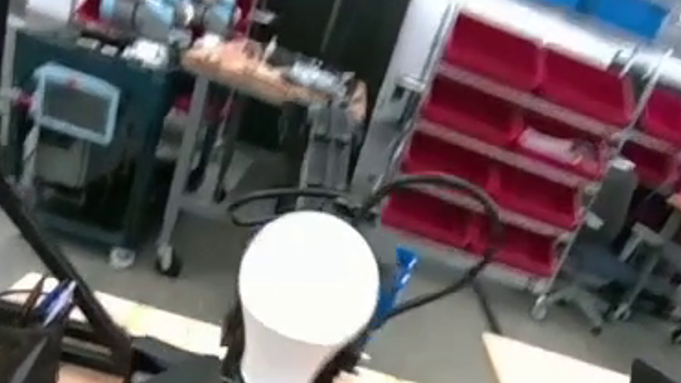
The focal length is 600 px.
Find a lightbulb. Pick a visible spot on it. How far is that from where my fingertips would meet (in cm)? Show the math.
Where the fingertips would meet: pixel (426, 374), depth ≈ 10.9 cm
Lightbulb: pixel (306, 264), depth ≈ 24.3 cm
Forward = object depth - fingertip depth = 24.3 - 10.9 = 13.4 cm
Right of the fingertips ≈ -3.6 cm
Down from the fingertips ≈ -2.2 cm
Straight-line distance = sqrt(forward^2 + right^2 + down^2) = sqrt(13.4^2 + (-3.6)^2 + (-2.2)^2) = 14.0 cm
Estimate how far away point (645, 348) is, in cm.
369.3
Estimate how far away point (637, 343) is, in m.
3.710
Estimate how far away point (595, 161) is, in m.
3.408
